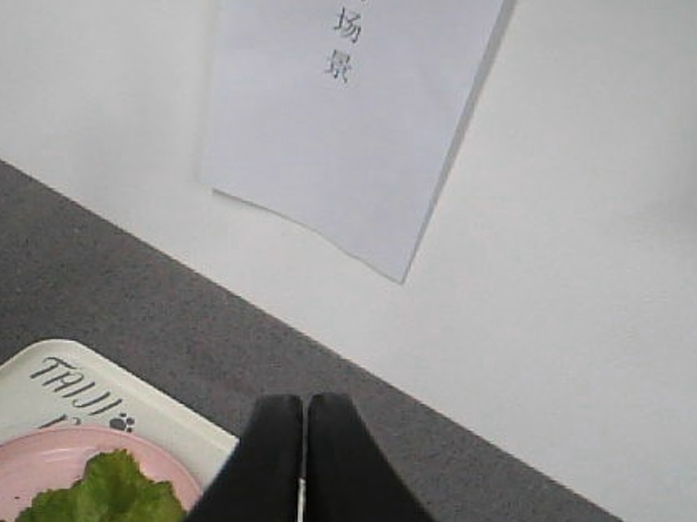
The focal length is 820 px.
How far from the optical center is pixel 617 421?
0.676 m

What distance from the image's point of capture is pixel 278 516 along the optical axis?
83 mm

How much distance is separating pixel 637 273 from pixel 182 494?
369 millimetres

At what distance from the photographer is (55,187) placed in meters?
0.892

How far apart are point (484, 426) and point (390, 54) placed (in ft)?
1.128

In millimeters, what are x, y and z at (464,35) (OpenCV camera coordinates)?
(81, -158, 580)

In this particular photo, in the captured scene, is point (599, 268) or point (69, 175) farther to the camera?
point (69, 175)

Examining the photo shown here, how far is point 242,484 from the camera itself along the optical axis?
0.089 metres

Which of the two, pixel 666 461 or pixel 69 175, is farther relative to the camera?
pixel 69 175

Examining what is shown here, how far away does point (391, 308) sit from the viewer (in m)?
0.737

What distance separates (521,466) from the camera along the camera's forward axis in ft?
2.421

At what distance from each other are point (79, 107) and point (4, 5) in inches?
4.79

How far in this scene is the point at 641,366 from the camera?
2.111ft

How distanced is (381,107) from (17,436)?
367 mm

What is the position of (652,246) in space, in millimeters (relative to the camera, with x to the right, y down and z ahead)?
(214, -10, 596)

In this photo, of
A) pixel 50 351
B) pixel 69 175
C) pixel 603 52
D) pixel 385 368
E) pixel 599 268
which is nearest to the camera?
pixel 603 52

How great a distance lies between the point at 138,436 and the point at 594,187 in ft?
1.263

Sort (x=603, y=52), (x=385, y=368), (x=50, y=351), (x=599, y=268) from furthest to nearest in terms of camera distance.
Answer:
(x=385, y=368) > (x=50, y=351) > (x=599, y=268) > (x=603, y=52)

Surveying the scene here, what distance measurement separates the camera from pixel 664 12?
521 mm

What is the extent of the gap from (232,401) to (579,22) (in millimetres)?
412

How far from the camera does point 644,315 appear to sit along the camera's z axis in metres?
0.622

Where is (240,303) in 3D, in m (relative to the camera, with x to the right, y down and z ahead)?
(-0.108, 0.042, 0.820)
